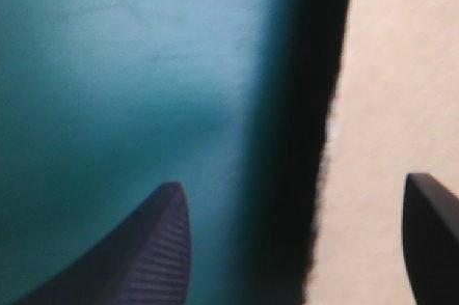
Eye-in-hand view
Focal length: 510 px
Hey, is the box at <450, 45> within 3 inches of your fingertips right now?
no
